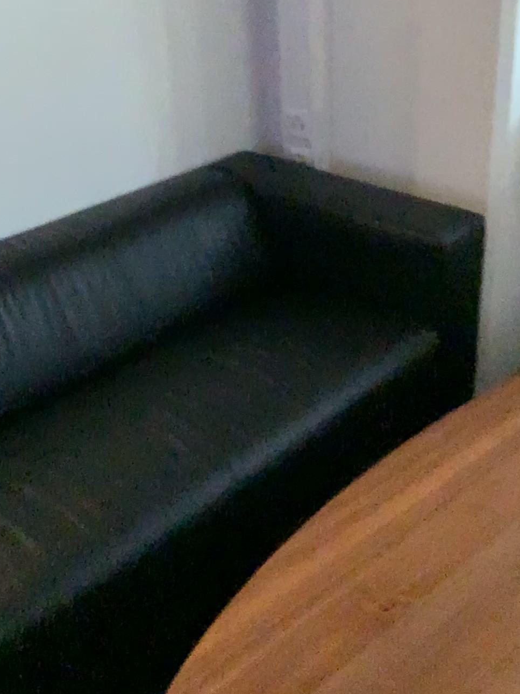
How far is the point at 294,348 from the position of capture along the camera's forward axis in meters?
2.05

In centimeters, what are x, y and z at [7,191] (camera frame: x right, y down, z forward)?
(-62, -38, 210)

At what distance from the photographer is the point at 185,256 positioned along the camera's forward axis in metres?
2.22

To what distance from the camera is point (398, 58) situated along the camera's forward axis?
226 cm

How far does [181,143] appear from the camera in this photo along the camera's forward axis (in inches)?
96.3

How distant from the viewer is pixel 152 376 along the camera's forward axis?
2005 mm

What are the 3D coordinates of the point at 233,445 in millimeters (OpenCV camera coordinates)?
(-53, 197, 1757)

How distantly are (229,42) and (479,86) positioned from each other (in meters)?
0.76

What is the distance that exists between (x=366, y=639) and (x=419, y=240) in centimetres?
100

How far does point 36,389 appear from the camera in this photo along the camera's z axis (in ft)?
6.46

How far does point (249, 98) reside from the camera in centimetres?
260

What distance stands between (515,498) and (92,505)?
77 cm

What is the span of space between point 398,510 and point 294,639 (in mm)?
343

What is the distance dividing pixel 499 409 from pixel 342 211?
676 millimetres

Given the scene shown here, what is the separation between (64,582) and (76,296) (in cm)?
75

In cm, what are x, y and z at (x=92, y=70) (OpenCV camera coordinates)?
(-43, -70, 214)

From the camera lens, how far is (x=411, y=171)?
2395mm

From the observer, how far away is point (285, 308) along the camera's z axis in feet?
7.42
